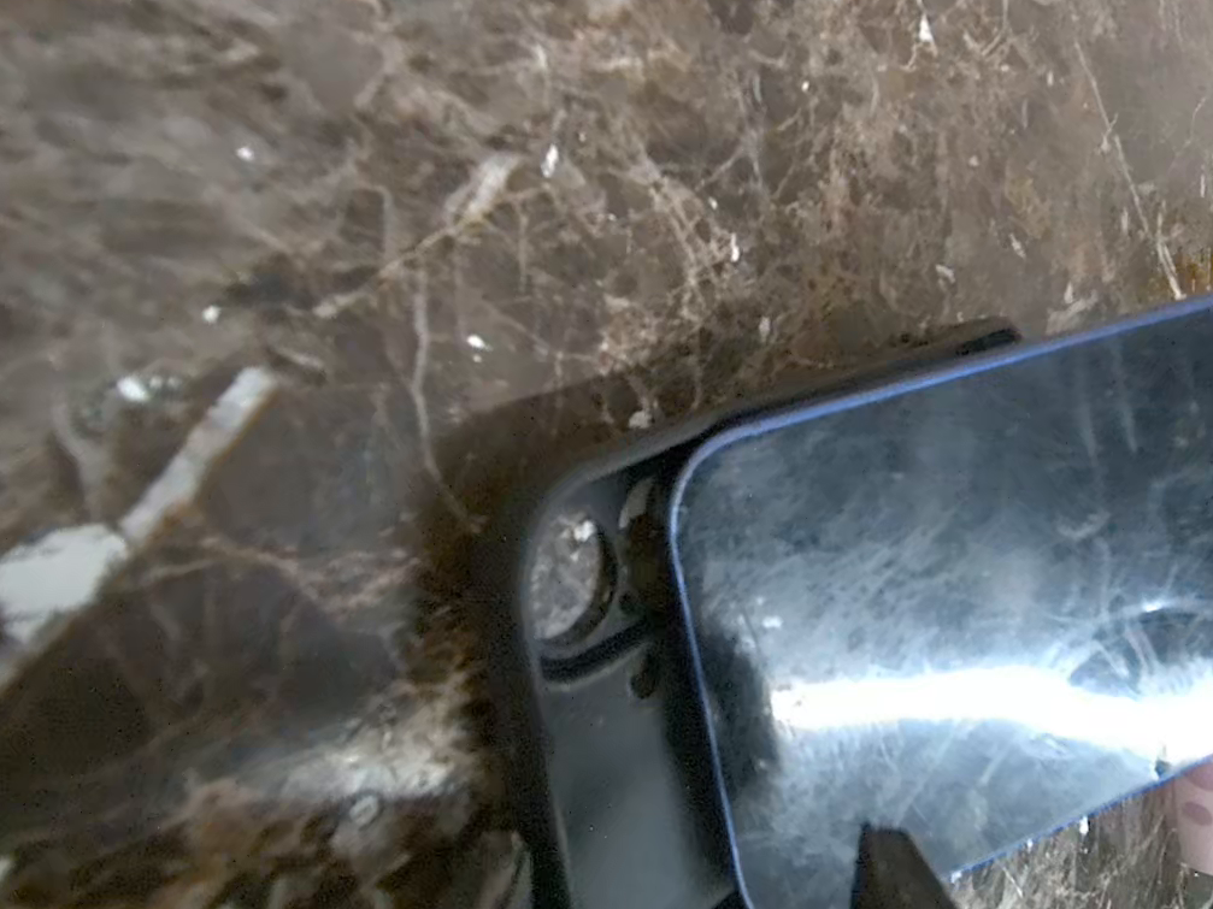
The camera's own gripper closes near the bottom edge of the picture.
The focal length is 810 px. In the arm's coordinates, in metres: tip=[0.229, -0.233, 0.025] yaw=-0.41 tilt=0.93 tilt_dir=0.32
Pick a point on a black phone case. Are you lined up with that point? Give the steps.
Black phone case: at (599, 720)
Where the gripper would land if it went straight down: (597, 845)
Error right in the image ≈ -0.001 m
Error up in the image ≈ 0.015 m
Image right, in the arm's axes = (cos(yaw), sin(yaw)) = (cos(-0.41), sin(-0.41)) = (0.917, -0.399)
Image up, in the arm's axes = (-sin(yaw), cos(yaw)) = (0.399, 0.917)
Move = error right × image right + error up × image up = -0.001 × (0.917, -0.399) + 0.015 × (0.399, 0.917) = (0.005, 0.014) m
Target = tip + move = (0.229, -0.233) + (0.005, 0.014) = (0.234, -0.219) m
Distance to move = √(0.005² + 0.014²) = 0.015 m
Lined up (within 0.02 m)? 0.015 < 0.02, so yes
